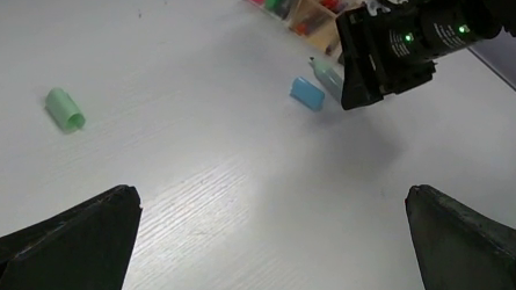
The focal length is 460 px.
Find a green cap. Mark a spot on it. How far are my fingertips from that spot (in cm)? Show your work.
Where the fingertips would meet: pixel (272, 194), depth ≈ 14.9 cm
Green cap: pixel (63, 109), depth ≈ 43.3 cm
Forward = object depth - fingertip depth = 43.3 - 14.9 = 28.4 cm
Right of the fingertips ≈ -21.2 cm
Down from the fingertips ≈ -5.0 cm
Total distance = √(forward² + right² + down²) = √(28.4² + (-21.2)² + (-5.0)²) = 35.8 cm
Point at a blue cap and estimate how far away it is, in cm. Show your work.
Position in the image: (307, 94)
Edge pixels: (292, 84), (322, 104)
Size in the image = √((322 - 292)² + (104 - 84)²) = 36 px
Real size ≈ 4.5 cm
Depth = focal length · real size / size in the image = 460 · 4.5 / 36 = 57.5 cm
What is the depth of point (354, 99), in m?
0.52
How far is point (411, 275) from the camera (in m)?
0.48
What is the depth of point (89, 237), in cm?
11.4
